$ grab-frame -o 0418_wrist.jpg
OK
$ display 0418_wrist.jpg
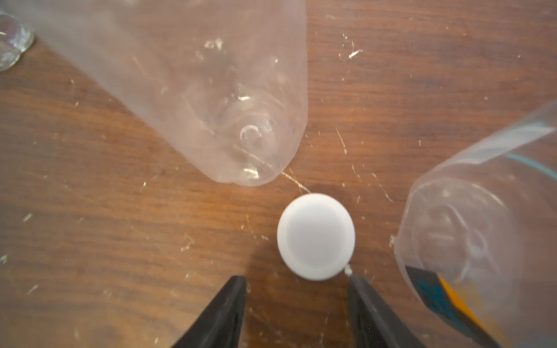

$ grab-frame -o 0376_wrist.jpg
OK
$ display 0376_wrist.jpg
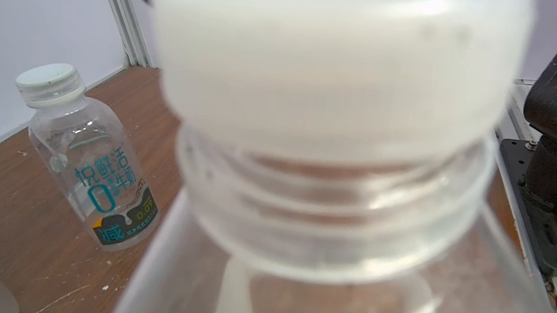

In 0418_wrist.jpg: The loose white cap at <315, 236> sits 10.4 centimeters from the camera.
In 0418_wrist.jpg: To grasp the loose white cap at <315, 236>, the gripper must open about 4.1 centimeters.
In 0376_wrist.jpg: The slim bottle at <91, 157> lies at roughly 26.0 centimeters from the camera.
